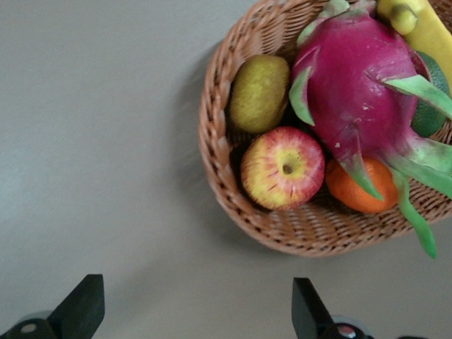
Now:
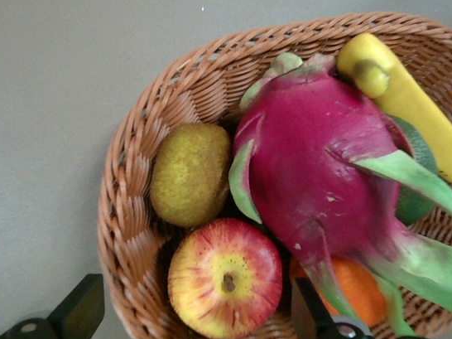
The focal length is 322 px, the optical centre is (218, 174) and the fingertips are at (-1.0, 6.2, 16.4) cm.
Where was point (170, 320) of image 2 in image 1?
[242, 196]
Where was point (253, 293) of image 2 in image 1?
[305, 175]
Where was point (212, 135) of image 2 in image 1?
[279, 63]
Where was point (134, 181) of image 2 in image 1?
[222, 97]
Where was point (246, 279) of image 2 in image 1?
[300, 167]
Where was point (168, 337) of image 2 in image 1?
[244, 205]
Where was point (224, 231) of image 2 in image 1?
[285, 134]
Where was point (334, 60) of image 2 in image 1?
[375, 3]
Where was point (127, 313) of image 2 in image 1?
[218, 187]
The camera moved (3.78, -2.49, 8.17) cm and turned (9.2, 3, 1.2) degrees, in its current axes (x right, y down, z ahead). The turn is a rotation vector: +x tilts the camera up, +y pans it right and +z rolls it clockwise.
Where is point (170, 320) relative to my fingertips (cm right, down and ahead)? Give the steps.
Match in image 1: (242, 196)
Lens distortion: small
With the camera's turn undone = (242, 196) rotated by (-9.2, -3, -1.2) degrees = (226, 249)
Shift in y = 249 - 320 = -71 px
Pixels from centre = 249 - 174 = 75 px
Depth = (focal length · move down - pixels from centre · move ahead) / shift = (322 · (-2.49) - 75 · 8.17) / (-71) = (-801.78 - 612.75) / (-71) = -1414.53 / (-71) = 19.9 cm
Right of the camera = (x - centre x) · depth / focal length = (170 - 218) · 19.9 / 322 = -3.0 cm
Down from the camera = (y - centre y) · depth / focal length = (320 - 174) · 19.9 / 322 = 9.0 cm
From the fingertips = (right, down, depth) - fingertips = (-3.0, 9.0, 19.9) - (-1.0, 6.2, 16.4) = (-2.0, 2.8, 3.5) cm
Is that point where the fingertips would close? no
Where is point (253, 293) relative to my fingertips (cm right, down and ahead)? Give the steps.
Match in image 1: (305, 175)
Lens distortion: small
With the camera's turn undone = (305, 175) rotated by (-9.2, -3, -1.2) degrees = (289, 225)
Shift in y = 225 - 293 = -68 px
Pixels from centre = 225 - 174 = 51 px
Depth = (focal length · move down - pixels from centre · move ahead) / shift = (322 · (-2.49) - 51 · 8.17) / (-68) = (-801.78 - 416.67) / (-68) = -1218.45 / (-68) = 17.9 cm
Right of the camera = (x - centre x) · depth / focal length = (253 - 218) · 17.9 / 322 = 1.9 cm
Down from the camera = (y - centre y) · depth / focal length = (293 - 174) · 17.9 / 322 = 6.6 cm
From the fingertips = (right, down, depth) - fingertips = (1.9, 6.6, 17.9) - (-1.0, 6.2, 16.4) = (2.9, 0.4, 1.5) cm
Is that point where the fingertips would close? maybe
